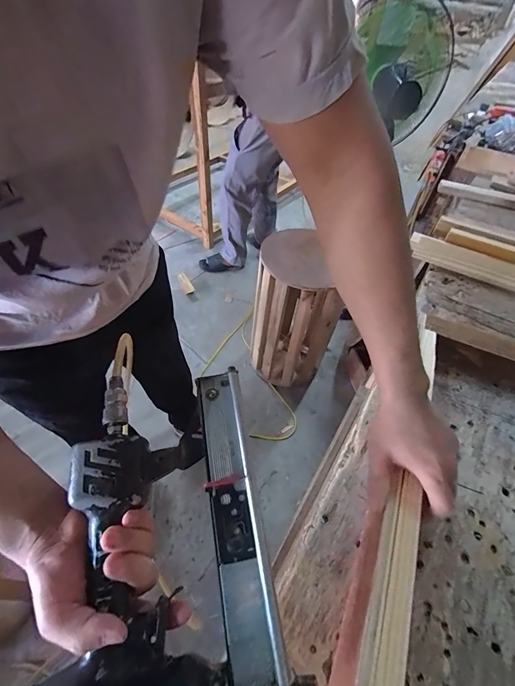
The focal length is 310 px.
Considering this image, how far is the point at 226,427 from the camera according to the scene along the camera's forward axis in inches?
12.45

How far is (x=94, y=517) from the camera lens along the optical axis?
266mm

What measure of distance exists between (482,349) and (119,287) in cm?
56.6

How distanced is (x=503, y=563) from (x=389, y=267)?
35.1cm

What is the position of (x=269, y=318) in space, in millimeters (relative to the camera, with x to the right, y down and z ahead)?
(42, -87, 1094)

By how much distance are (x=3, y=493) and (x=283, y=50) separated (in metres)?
0.39

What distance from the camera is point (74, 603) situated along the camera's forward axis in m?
0.23

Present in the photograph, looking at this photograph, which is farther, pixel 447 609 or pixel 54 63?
pixel 447 609

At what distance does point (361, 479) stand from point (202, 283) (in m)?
1.45

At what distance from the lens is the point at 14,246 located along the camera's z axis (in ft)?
0.81

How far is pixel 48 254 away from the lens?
26.4 cm

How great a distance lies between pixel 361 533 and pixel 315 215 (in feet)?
1.13

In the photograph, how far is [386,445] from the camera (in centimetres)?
32.9

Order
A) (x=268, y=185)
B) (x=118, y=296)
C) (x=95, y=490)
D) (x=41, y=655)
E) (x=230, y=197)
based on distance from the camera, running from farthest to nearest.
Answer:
(x=268, y=185), (x=230, y=197), (x=41, y=655), (x=118, y=296), (x=95, y=490)

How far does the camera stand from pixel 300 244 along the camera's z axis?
103.3 centimetres

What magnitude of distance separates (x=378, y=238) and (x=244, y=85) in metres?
0.15

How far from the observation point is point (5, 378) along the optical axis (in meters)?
0.47

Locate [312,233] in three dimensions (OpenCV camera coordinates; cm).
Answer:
(18.8, -37.0, 105.7)

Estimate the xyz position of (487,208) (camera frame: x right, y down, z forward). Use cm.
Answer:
(64.1, -37.6, 86.9)

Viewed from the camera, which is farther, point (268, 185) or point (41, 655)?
point (268, 185)

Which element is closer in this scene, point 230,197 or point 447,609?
point 447,609

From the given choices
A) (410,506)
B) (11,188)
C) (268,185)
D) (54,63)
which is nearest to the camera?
(54,63)

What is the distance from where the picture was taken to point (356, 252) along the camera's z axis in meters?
0.28
